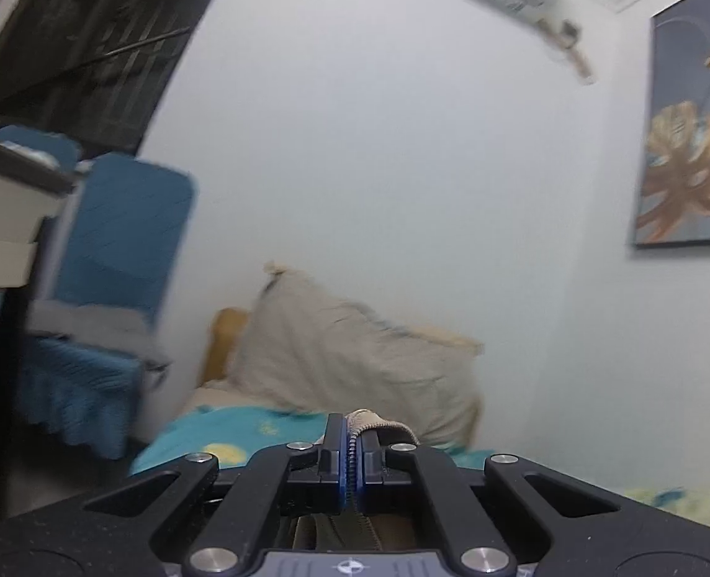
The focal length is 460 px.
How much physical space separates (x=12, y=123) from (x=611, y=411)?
2.230 meters

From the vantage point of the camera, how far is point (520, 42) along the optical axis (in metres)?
1.542

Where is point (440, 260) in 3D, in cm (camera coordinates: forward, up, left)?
(147.2, 9.0, -27.2)

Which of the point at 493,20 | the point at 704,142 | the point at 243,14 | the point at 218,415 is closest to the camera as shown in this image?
the point at 218,415

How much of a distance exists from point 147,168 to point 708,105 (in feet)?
5.597

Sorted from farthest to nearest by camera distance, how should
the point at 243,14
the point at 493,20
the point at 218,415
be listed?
1. the point at 493,20
2. the point at 243,14
3. the point at 218,415

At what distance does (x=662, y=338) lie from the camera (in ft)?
3.466

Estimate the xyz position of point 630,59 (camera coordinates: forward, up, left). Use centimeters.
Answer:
(145.9, 93.4, -109.7)

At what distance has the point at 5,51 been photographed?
4.285ft

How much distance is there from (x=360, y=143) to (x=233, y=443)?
101.7 centimetres

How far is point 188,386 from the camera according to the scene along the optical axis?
1.330 metres

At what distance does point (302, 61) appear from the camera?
1397 millimetres

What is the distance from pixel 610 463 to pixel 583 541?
1.312 meters

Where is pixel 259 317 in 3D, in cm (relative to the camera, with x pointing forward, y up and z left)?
(119.9, -7.3, 24.8)

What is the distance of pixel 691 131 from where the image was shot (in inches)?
42.12

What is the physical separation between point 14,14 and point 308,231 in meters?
1.617

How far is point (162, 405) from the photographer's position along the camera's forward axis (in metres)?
1.325

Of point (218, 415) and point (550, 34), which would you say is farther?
point (550, 34)

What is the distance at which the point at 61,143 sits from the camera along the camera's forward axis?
4.015ft

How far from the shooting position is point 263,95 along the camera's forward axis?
1378mm

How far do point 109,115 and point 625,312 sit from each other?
1816 mm

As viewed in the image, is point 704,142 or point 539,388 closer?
point 704,142
